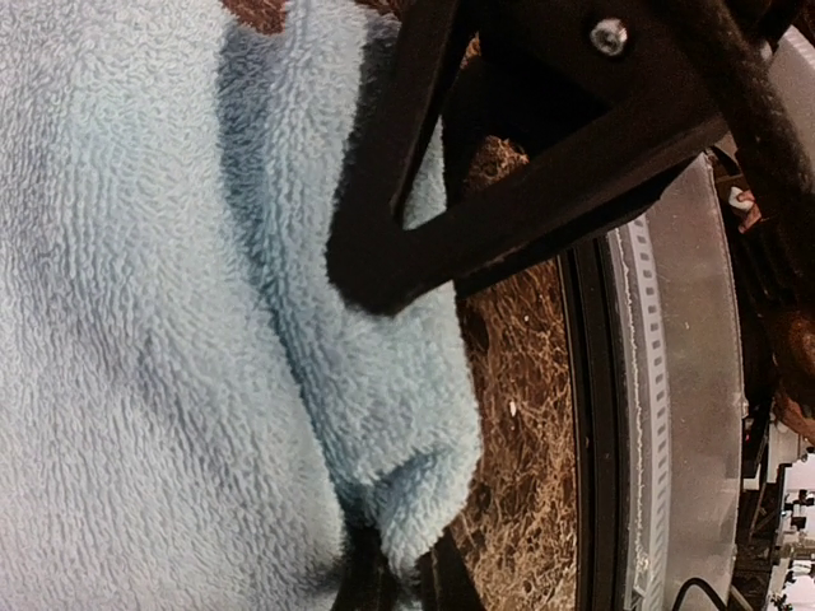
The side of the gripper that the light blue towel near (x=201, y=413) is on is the left.
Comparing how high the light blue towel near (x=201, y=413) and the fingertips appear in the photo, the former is higher.
